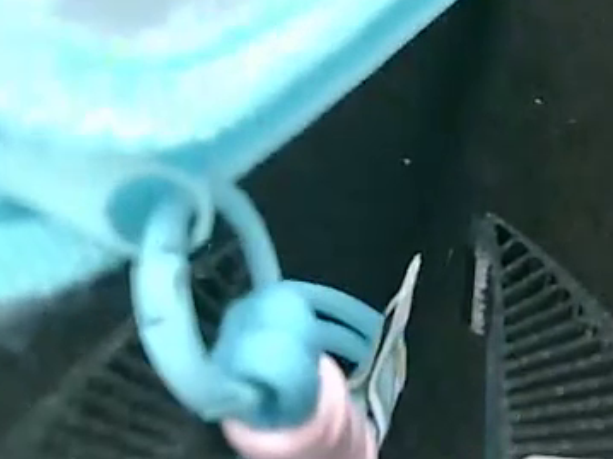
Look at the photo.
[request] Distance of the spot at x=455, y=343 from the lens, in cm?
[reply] 18.3 cm
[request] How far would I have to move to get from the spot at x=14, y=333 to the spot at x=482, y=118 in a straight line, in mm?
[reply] 125 mm
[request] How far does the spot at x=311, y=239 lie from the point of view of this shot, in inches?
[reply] 7.4 in
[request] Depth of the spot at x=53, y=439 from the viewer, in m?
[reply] 0.088 m
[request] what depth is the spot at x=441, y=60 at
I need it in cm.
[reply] 20.9 cm
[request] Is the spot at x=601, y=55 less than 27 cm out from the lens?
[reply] yes
